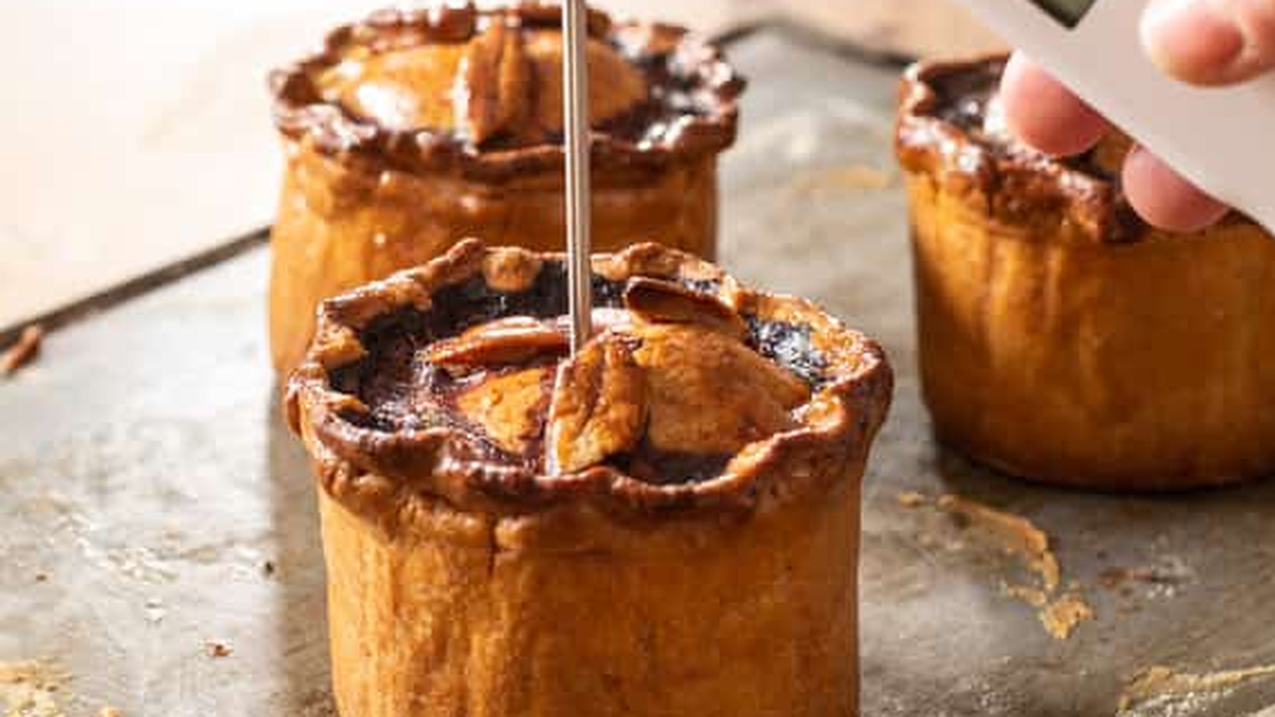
[request] what is distance of the metal probe @ x=574, y=41 to the camera
(in centimeters) Just the number.
[reply] 64.2
[request] Give an estimate of the overall length of the caramelized pastry top @ x=594, y=407. (in centimeters) Just the number.
[reply] 8.5
[request] What's the distance to the golden brown pie @ x=594, y=551 from the camera position? (in centimeters) Just the number.
[reply] 62.0
